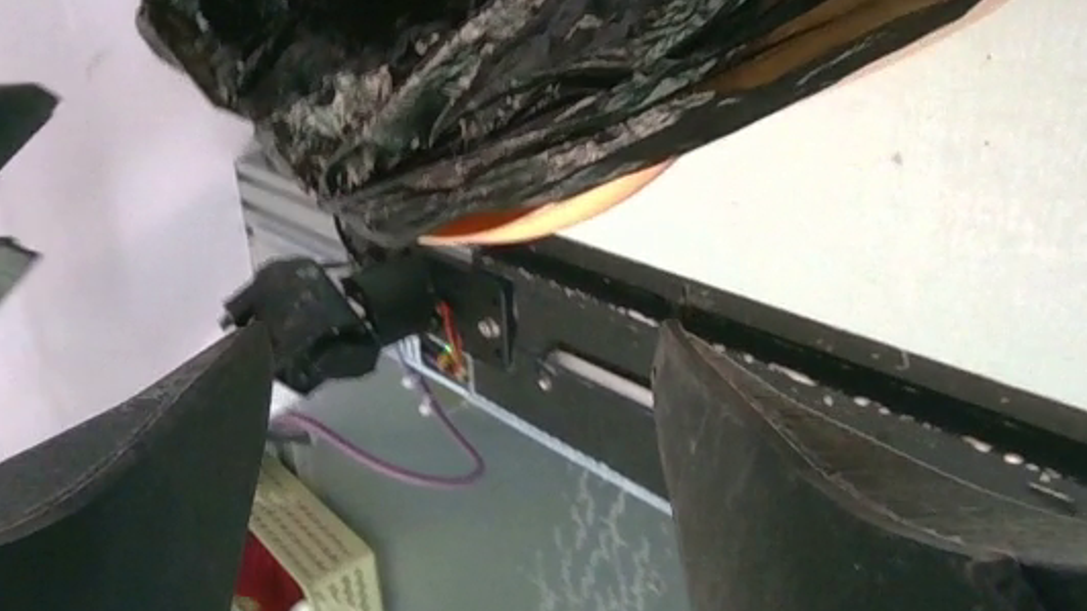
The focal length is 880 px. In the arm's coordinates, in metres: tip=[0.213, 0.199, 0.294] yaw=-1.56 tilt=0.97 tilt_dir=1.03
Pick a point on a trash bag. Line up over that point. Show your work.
Trash bag: pixel (464, 84)
Going straight down, the gripper lands at: (1082, 84)
Error right in the image: about -0.042 m
Error up in the image: about 0.032 m
Image right, in the arm's axes = (cos(yaw), sin(yaw)) = (cos(-1.56), sin(-1.56)) = (0.011, -1.000)
Image up, in the arm's axes = (-sin(yaw), cos(yaw)) = (1.000, 0.011)
Move = error right * image right + error up * image up = -0.042 * (0.011, -1.000) + 0.032 * (1.000, 0.011) = (0.032, 0.042) m
New position = tip + move = (0.213, 0.199) + (0.032, 0.042) = (0.245, 0.241) m
Distance to move = sqrt(0.032^2 + 0.042^2) = 0.053 m
Lined up to begin with (within 0.02 m)? 0.053 >= 0.02, so no
